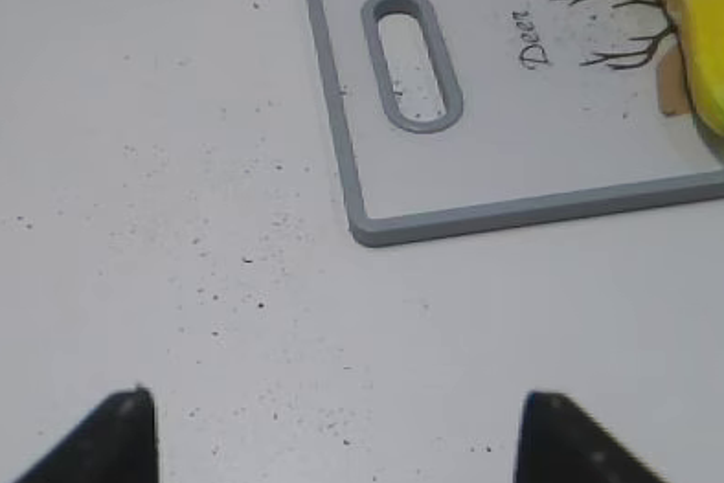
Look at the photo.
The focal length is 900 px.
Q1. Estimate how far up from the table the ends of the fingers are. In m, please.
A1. 0.217

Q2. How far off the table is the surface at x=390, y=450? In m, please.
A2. 0.000

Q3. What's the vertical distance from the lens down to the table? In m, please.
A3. 0.332

